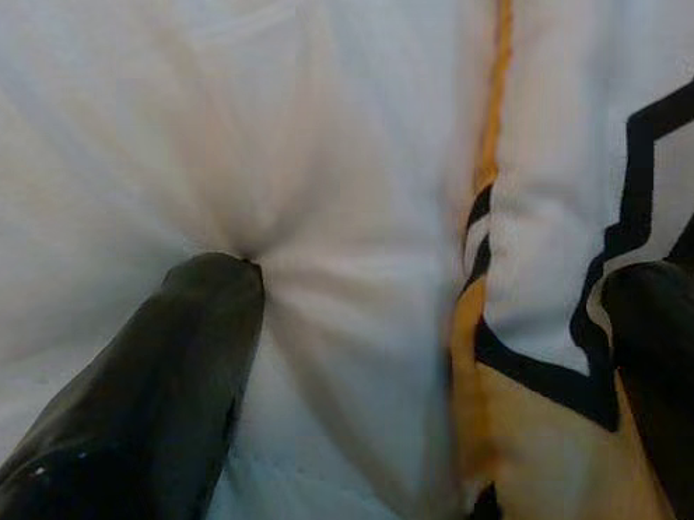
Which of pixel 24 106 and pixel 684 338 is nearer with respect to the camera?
pixel 684 338

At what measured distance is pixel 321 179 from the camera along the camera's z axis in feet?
0.311

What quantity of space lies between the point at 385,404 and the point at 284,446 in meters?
0.018

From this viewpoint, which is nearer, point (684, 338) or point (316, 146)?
point (684, 338)

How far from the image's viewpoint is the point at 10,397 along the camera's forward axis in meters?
0.096

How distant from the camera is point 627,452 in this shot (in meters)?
0.079

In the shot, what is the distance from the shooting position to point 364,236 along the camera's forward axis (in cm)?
9.3

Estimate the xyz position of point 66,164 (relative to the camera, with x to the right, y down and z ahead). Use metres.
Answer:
(-0.046, -0.016, 0.095)

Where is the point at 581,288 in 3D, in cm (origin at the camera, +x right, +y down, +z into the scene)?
(3.6, 0.4, 8.5)

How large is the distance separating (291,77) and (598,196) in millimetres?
54

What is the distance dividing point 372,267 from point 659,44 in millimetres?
63

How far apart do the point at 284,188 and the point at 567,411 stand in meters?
0.056

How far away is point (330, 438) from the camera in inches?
3.63

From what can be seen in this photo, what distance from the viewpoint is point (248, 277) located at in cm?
9.4

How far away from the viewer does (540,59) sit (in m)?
0.090

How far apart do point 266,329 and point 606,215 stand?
2.34 inches

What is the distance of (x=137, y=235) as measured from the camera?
97 mm

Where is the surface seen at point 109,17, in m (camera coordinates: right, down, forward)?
(-0.040, -0.041, 0.097)

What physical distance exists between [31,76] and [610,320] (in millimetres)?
104

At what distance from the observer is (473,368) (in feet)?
0.268

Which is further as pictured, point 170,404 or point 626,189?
point 626,189
